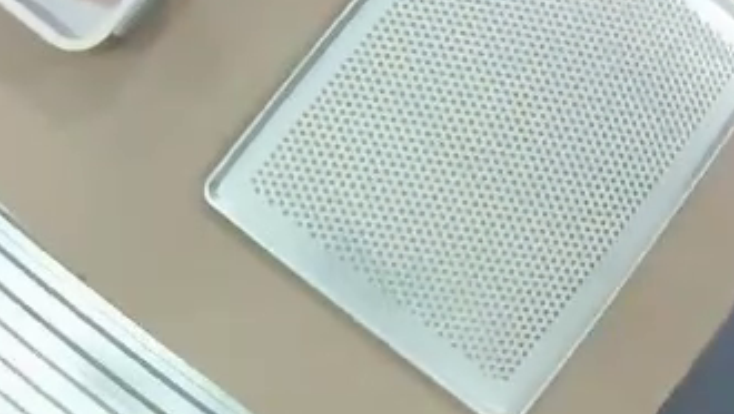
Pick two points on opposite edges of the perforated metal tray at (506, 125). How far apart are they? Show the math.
Physical size ~ 30.9 cm
Opposite edges: (351, 1), (652, 241)
Size in pixels = sqrt((652 - 351)**2 + (241 - 1)**2) = 385 px
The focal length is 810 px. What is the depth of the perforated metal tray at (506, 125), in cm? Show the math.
Depth = focal length * physical size / size in pixels = 810 * 30.9 / 385 = 65.0 cm
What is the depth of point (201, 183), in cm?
62.1
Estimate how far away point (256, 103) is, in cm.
62.1
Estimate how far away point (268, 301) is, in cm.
62.3
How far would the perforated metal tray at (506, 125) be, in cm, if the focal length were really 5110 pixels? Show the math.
Depth = focal length * physical size / size in pixels = 5110 * 30.9 / 385 = 410.1 cm
